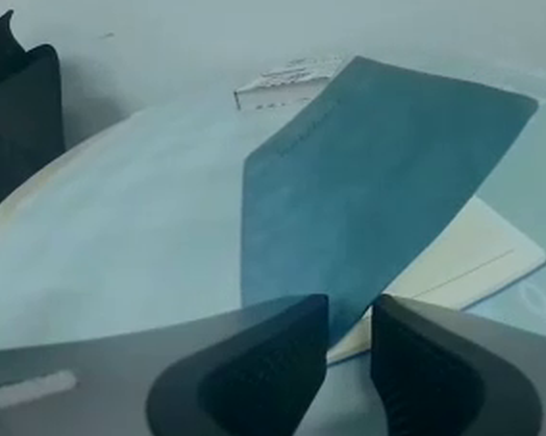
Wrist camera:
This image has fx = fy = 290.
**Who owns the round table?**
Can't tell from the photo

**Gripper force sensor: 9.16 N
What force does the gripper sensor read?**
9.16 N

**Camera distance of pixel (489, 242) in millimetres? Reply in plain English.**
It's roughly 136 millimeters from the lens.

**How far would I have to move to get from pixel (231, 52) to pixel (177, 112) in a straight line in millimetres? Reply in plain English.**
They're about 355 millimeters apart.

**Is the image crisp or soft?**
Soft and slightly blurry

**distance from camera to the cream pages at pixel (475, 262) in millimetres? Reply in plain English.**
The camera is 132 millimeters from the cream pages at pixel (475, 262).

**Work out how far the cream pages at pixel (475, 262) is from pixel (114, 64). Use millimetres. Reply in plain English.**
roughly 1129 millimeters

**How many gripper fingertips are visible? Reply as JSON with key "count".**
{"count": 2}

